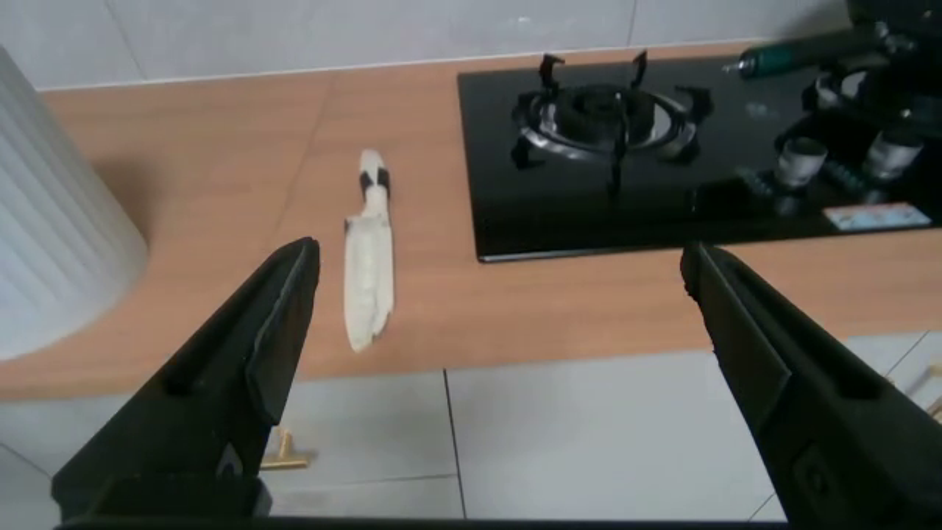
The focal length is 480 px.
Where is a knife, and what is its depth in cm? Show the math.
Location: (368, 251)
Endpoints: (345, 250), (392, 250)
Size in pixels = 392 - 345 = 47 px
Real size: about 4.2 cm
Distance from the camera = focal length * real size / size in pixels = 480 * 4.2 / 47 = 42.9 cm
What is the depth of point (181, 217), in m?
0.517
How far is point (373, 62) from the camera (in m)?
0.808
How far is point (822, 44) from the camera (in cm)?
53.4
